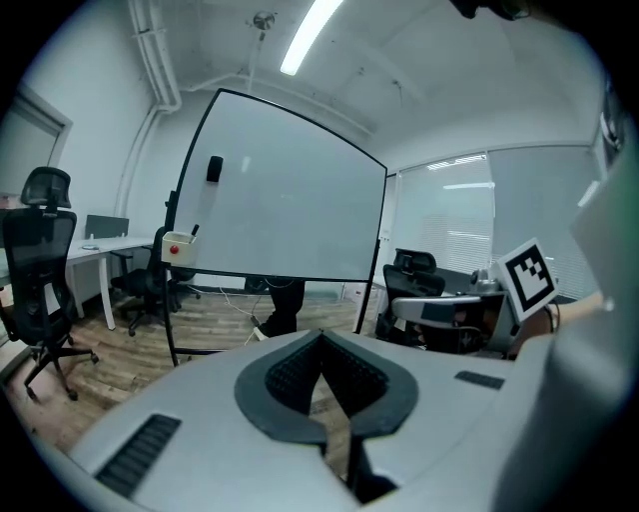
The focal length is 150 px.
Pick the nearer of the spot at x=289, y=164 and the spot at x=354, y=261.
the spot at x=289, y=164
So how far away from us is the spot at x=433, y=137 in this picture? Round it.
1.7 metres
the depth at the spot at x=245, y=337? Round it.
1.3 metres
Depth difference? the spot at x=314, y=295 vs. the spot at x=215, y=286. Round it.
0.6 metres
the depth at the spot at x=223, y=287? Round it.
2.2 metres
What's the 3D distance the spot at x=289, y=164 to the spot at x=354, y=261? Round it.
0.7 metres
